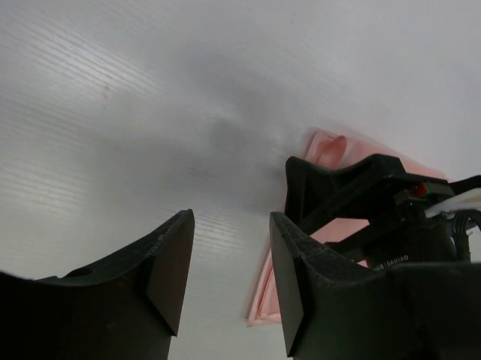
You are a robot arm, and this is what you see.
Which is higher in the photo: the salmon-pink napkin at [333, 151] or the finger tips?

the salmon-pink napkin at [333, 151]

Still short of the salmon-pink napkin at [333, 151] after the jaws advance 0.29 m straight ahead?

no

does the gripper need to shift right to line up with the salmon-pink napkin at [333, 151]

yes

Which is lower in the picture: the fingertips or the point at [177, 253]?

the point at [177, 253]

